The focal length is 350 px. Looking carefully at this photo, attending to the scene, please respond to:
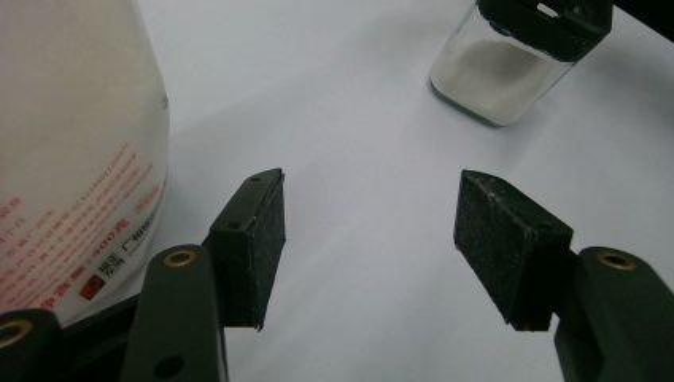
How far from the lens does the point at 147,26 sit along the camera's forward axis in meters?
0.224

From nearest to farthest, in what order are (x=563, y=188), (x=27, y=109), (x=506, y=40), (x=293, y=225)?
(x=27, y=109)
(x=293, y=225)
(x=506, y=40)
(x=563, y=188)

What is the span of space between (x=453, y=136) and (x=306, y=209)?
123 mm

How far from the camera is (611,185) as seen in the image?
0.844 feet

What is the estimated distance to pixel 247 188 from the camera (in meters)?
0.094

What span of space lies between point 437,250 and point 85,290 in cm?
16.5

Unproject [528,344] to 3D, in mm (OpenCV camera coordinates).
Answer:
(103, 82, 182)

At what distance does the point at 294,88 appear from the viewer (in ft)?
0.747

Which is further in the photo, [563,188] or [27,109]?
[563,188]

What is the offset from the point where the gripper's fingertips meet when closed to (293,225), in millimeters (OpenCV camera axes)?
(-33, 12, 69)

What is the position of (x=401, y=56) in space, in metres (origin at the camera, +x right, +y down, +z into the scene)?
(0.052, -0.105, 0.270)

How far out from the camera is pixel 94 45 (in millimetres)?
88

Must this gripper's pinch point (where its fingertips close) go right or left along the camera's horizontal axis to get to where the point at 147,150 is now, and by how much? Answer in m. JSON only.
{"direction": "left", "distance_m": 0.076}

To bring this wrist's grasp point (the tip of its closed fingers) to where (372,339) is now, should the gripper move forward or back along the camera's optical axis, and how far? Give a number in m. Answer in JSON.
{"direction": "forward", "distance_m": 0.051}

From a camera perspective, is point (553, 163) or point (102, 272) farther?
point (553, 163)

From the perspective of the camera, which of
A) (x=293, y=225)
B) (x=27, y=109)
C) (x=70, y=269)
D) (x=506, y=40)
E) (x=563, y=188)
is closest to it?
(x=27, y=109)

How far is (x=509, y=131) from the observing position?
0.849ft

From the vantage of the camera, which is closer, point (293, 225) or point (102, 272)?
point (102, 272)

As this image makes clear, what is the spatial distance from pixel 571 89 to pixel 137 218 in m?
0.351

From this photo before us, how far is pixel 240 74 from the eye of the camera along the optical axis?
22.2 centimetres

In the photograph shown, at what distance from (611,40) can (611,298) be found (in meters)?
0.436

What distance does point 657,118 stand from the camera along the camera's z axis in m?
0.316

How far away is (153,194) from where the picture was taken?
134 millimetres

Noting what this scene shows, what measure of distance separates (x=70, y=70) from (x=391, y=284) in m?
0.155

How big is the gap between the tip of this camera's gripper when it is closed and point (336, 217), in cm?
7.9

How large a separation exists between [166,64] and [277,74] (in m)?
0.069

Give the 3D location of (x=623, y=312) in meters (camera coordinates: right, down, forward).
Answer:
(0.047, 0.020, 0.055)
